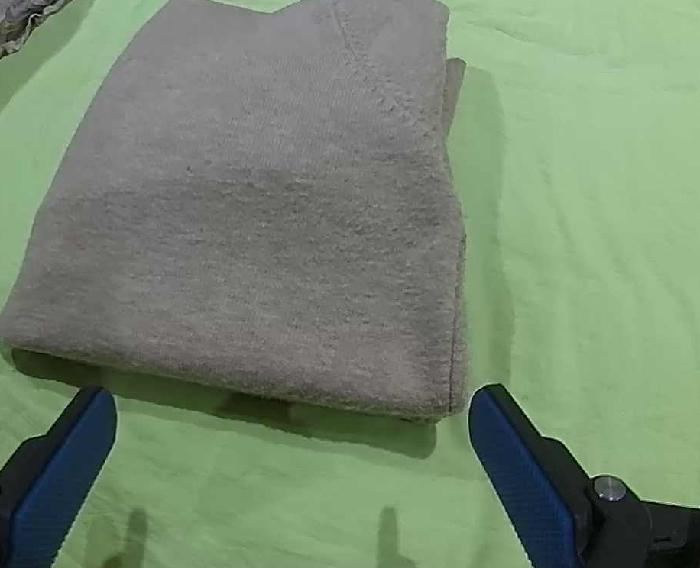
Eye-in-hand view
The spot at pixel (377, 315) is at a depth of 18.9cm.
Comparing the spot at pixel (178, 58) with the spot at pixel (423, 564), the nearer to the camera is the spot at pixel (423, 564).
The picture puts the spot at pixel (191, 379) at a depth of 18.5cm.
